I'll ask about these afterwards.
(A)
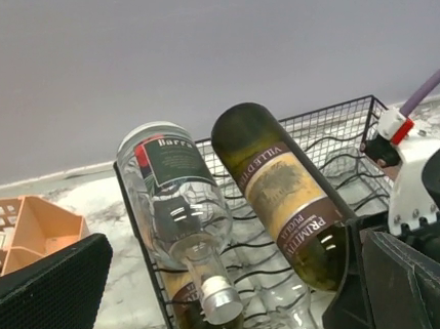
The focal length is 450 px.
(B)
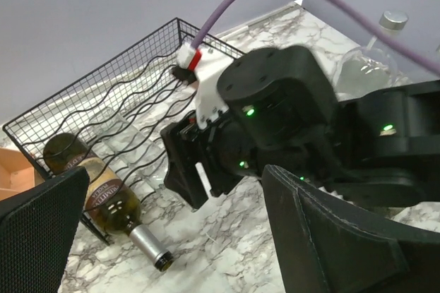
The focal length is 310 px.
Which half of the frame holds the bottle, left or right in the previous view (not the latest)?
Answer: right
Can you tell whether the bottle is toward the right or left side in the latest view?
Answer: left
